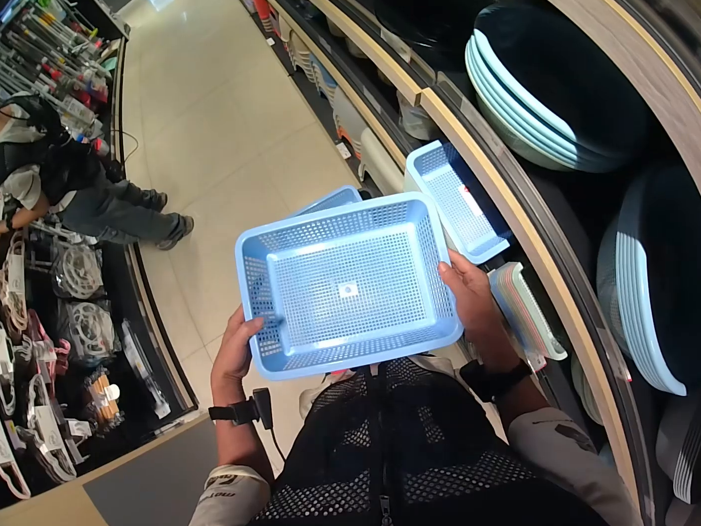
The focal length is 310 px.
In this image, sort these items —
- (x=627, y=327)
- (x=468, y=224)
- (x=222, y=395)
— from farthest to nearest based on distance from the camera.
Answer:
1. (x=468, y=224)
2. (x=222, y=395)
3. (x=627, y=327)

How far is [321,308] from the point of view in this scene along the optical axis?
51.6 centimetres

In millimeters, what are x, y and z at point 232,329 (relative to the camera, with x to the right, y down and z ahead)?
(-192, 104, 459)

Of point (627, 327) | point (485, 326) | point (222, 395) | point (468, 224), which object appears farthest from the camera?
point (468, 224)

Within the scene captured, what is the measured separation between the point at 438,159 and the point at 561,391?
25.89 inches

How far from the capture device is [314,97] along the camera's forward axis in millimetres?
1564

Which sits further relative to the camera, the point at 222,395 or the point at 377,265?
the point at 377,265

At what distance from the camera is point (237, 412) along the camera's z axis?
424 mm

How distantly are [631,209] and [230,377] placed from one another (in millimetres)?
598

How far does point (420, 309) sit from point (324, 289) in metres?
0.167

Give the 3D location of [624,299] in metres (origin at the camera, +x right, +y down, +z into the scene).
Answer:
(0.287, 0.037, 0.225)

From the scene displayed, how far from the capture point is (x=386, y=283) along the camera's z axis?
0.514 m

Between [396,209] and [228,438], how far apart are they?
1.500ft

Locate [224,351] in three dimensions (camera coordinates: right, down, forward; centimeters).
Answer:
(-19.9, 13.6, 43.7)

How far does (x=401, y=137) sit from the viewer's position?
750 mm

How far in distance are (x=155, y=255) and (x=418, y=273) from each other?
5.918 feet

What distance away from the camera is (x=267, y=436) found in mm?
458

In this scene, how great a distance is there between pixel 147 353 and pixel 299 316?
147.7 centimetres

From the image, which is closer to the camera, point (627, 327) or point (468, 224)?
point (627, 327)

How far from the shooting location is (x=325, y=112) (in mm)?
1563

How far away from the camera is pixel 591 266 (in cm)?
32.8

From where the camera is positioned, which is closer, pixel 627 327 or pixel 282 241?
pixel 627 327

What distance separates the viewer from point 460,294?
1.283 ft
